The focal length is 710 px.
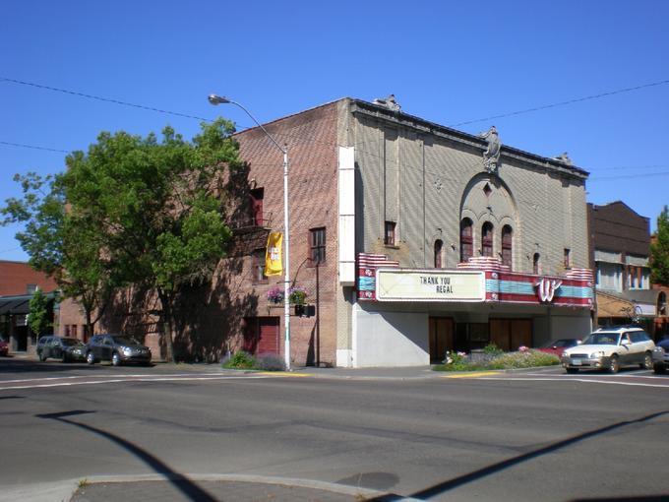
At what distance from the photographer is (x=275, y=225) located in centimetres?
3591

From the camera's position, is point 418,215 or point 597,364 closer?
point 597,364

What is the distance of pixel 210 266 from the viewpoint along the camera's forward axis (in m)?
36.3

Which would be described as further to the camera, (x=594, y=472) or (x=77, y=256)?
(x=77, y=256)

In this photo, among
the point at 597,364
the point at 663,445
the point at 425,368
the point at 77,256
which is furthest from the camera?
the point at 77,256

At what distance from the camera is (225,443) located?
35.8 ft

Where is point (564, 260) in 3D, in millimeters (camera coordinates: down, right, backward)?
(602, 14790, -45625)

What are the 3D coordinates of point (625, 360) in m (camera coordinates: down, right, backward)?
(4.14, 10.96, -26.72)

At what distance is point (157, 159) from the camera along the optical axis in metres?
34.1

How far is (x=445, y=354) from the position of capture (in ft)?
122

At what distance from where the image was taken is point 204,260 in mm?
35625

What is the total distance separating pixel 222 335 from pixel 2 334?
121 feet

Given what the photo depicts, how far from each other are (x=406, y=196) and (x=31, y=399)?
70.4ft

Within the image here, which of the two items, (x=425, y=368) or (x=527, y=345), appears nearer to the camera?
(x=425, y=368)

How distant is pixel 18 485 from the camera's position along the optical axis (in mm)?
8195

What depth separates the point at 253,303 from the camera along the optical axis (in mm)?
36969

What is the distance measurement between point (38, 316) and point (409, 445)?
171 ft

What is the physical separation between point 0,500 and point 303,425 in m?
6.14

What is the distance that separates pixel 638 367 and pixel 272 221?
18.3m

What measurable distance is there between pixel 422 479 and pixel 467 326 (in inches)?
1232

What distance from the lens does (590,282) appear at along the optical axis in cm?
4422

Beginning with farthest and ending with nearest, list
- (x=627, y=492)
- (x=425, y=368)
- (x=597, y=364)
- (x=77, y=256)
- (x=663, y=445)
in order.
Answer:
1. (x=77, y=256)
2. (x=425, y=368)
3. (x=597, y=364)
4. (x=663, y=445)
5. (x=627, y=492)

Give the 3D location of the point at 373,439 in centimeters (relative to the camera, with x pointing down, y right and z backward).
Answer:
(297, 61, -1116)
